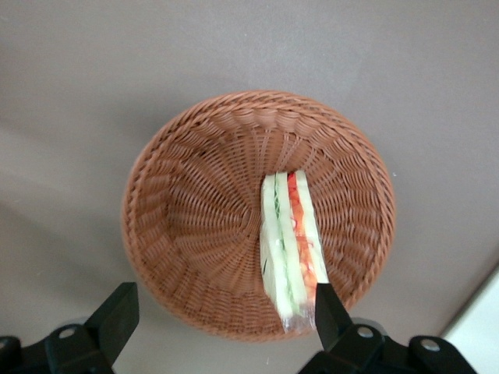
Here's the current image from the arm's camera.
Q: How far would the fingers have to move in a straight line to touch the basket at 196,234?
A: Straight-line range from the fingertips to the basket at 196,234: 21.6 cm.
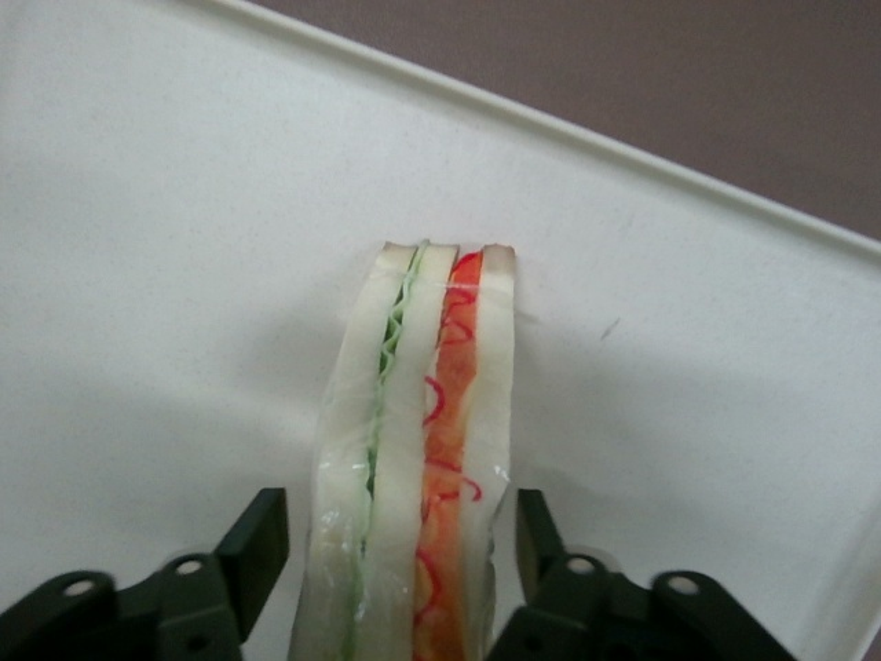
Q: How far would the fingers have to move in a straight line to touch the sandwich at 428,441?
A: Straight-line range from the fingertips to the sandwich at 428,441: 3.2 cm.
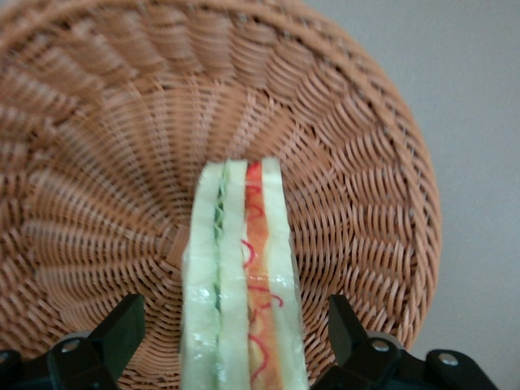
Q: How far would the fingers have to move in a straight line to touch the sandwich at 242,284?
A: Straight-line range from the fingertips to the sandwich at 242,284: 2.7 cm.
